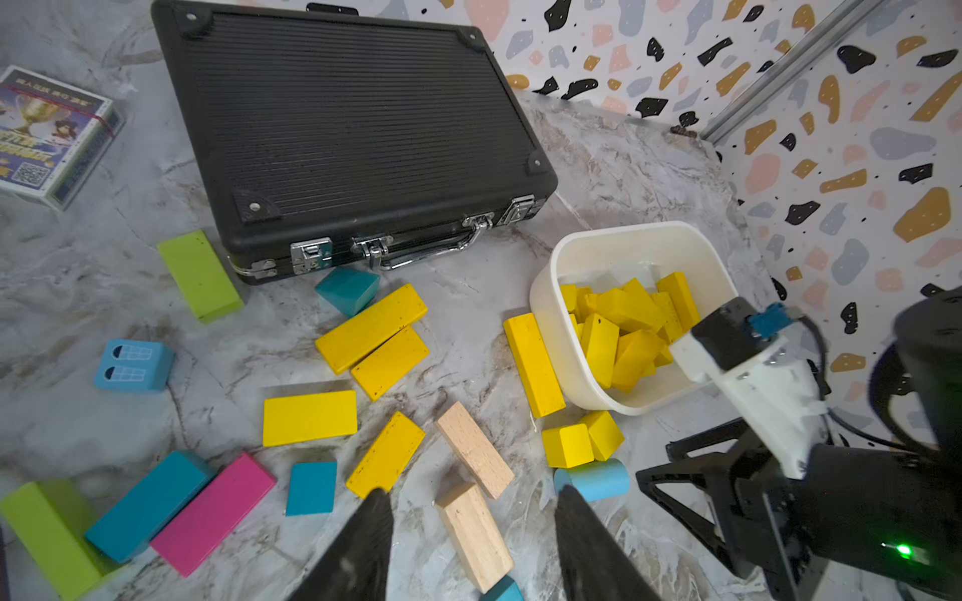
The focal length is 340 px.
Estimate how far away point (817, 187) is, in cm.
53.2
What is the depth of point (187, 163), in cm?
28.0
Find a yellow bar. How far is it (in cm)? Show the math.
Pixel: (348, 343)
Opposite edges: (325, 359), (417, 296)
Apparent size = √((417 - 325)² + (359 - 296)²) = 112 px
True size ≈ 8.8 cm
Depth = focal length × true size / apparent size = 340 × 8.8 / 112 = 26.7 cm
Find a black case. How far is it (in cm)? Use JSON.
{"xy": [369, 151], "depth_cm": 27.2}
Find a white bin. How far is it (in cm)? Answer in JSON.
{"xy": [599, 257], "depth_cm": 38.9}
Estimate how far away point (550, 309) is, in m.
0.307
